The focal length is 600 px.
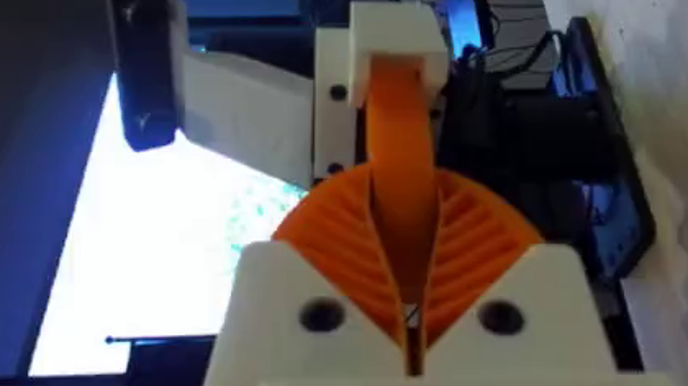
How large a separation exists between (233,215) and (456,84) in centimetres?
217.8

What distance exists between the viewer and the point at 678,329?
0.330 meters

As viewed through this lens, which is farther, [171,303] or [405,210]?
[171,303]

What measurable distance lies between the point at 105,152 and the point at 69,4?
0.928m

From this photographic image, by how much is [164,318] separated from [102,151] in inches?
31.58

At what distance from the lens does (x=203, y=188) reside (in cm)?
255.9

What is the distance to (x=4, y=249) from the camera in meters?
2.345

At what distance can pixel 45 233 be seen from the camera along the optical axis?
7.811 ft

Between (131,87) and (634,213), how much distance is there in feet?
1.008

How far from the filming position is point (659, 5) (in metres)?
0.333

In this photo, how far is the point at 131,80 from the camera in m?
0.344

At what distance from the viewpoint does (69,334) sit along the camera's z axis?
2241 mm

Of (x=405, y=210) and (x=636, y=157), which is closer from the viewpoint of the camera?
(x=405, y=210)

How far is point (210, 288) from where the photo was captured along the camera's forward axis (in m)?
2.346

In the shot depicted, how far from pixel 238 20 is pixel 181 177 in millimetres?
1022

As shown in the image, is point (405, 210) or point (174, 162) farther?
point (174, 162)

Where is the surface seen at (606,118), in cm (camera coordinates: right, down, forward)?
(18.2, -5.1, 39.9)

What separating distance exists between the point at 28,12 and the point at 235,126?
3131 mm

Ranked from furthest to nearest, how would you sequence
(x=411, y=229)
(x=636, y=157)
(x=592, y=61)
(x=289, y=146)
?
(x=592, y=61) > (x=636, y=157) > (x=289, y=146) > (x=411, y=229)

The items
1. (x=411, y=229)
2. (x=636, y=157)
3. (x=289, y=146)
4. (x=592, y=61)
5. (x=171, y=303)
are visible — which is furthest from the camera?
(x=171, y=303)

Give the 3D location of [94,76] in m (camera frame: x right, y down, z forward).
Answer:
(-1.124, -0.534, 2.790)

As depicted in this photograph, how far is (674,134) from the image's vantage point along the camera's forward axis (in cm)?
32.5

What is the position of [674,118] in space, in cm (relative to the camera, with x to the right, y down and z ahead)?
(18.7, -4.2, 32.4)
